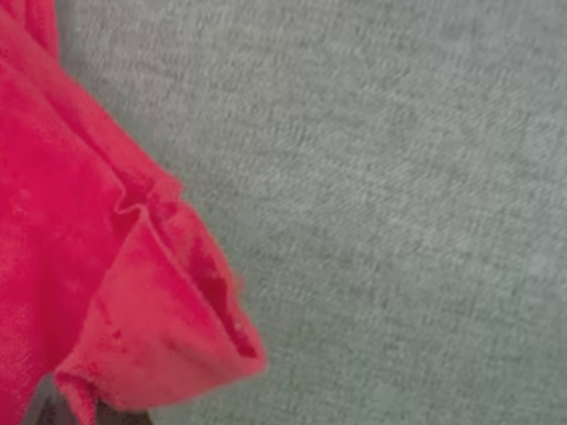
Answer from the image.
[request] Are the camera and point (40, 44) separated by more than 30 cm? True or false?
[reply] false
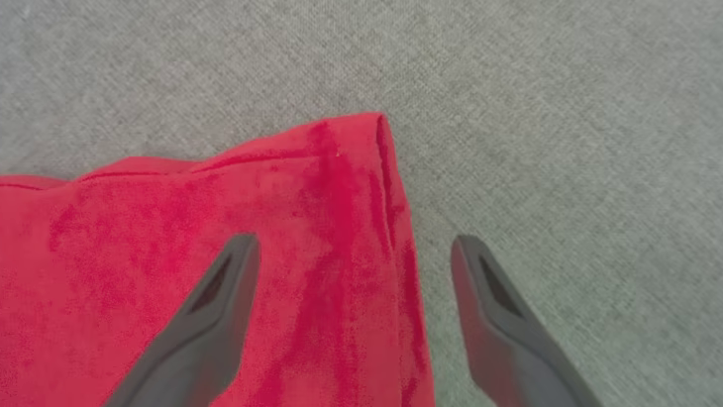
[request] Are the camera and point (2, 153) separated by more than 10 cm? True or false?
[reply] true
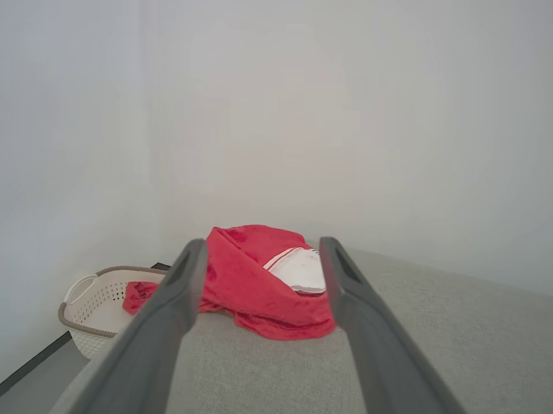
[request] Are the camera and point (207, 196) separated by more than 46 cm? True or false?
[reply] true
